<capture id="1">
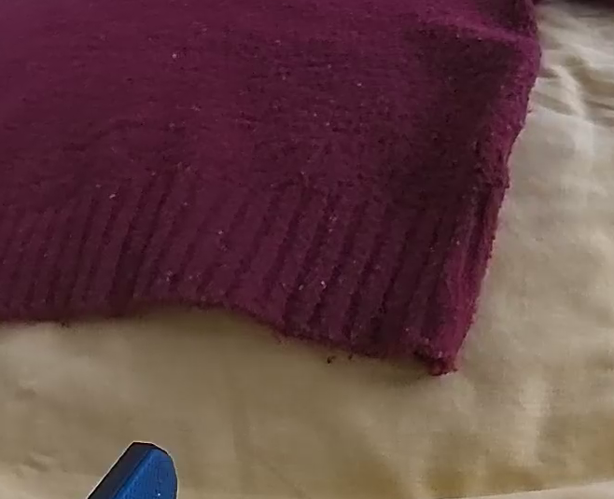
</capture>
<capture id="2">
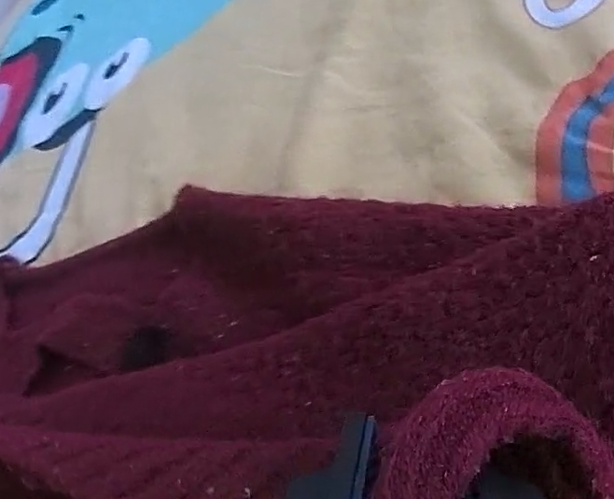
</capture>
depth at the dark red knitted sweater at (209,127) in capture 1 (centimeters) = 31.1
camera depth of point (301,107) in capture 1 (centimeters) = 31.3
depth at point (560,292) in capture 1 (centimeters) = 22.7
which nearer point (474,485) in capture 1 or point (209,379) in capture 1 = point (474,485) in capture 1
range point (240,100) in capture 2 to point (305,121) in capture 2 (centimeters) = 5.6
